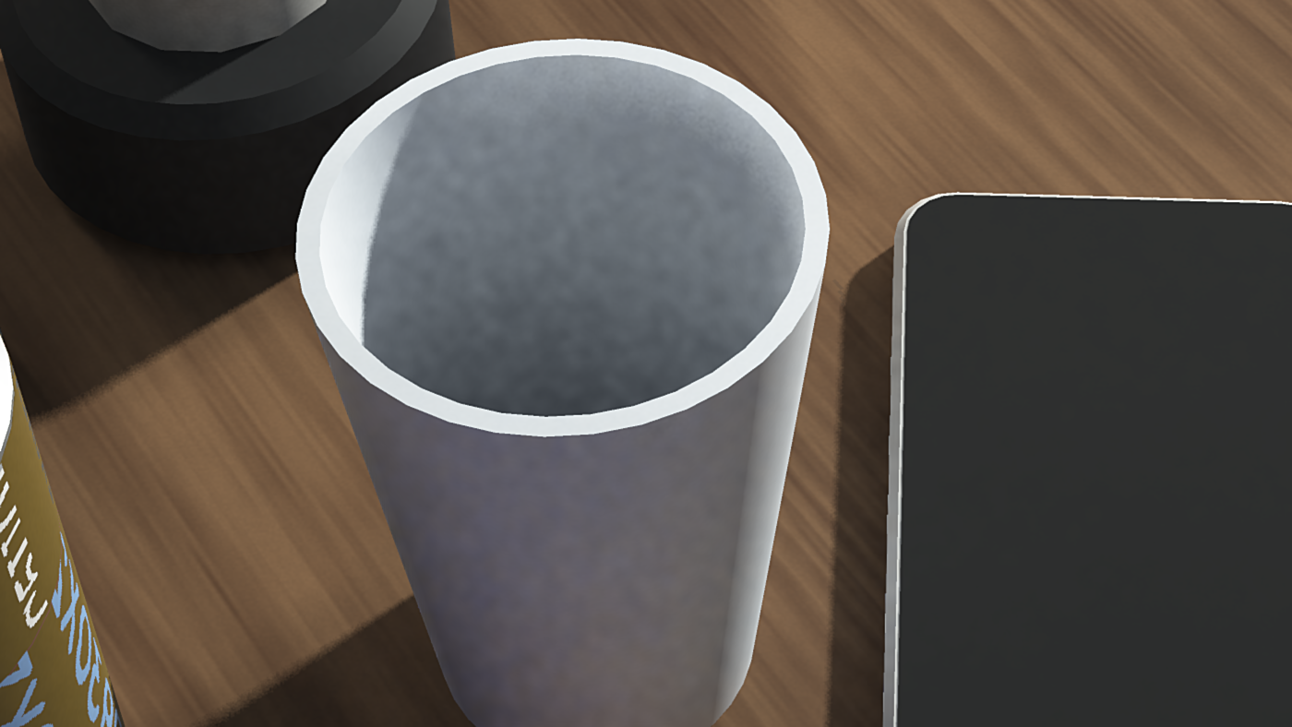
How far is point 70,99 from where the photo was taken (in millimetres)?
476

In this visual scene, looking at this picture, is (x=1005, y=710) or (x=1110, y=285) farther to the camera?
(x=1110, y=285)

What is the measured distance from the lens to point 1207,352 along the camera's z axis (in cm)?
46.6

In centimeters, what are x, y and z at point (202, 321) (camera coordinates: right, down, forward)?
(-7.2, -0.7, 48.8)

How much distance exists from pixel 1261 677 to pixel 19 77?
0.711ft

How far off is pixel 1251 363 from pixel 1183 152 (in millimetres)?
54

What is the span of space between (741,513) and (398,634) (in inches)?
3.15

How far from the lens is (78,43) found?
48.0cm

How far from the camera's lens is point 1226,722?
423mm

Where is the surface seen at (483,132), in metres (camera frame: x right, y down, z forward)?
(-0.022, -0.031, 0.401)

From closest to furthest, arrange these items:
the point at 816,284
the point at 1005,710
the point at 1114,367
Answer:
the point at 816,284 → the point at 1005,710 → the point at 1114,367

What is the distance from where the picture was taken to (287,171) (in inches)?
18.91

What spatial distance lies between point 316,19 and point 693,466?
14.5cm

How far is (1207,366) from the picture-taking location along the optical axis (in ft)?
1.523

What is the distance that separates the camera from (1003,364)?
46.6 cm

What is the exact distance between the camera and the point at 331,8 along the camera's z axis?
48.4cm

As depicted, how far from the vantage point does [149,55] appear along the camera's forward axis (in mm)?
478

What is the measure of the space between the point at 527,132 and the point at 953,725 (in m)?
0.104

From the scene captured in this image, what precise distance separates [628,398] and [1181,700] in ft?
0.298

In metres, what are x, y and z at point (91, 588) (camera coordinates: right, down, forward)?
(-0.084, 0.034, 0.455)

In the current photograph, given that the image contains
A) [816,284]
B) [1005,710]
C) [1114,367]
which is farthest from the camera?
[1114,367]

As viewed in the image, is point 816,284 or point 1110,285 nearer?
point 816,284
